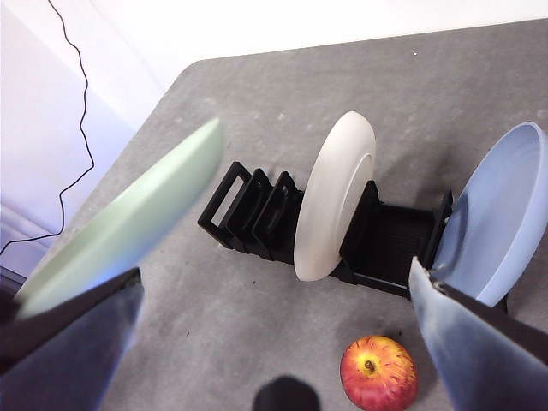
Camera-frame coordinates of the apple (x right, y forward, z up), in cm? (9.2, 36.2, -16.6)
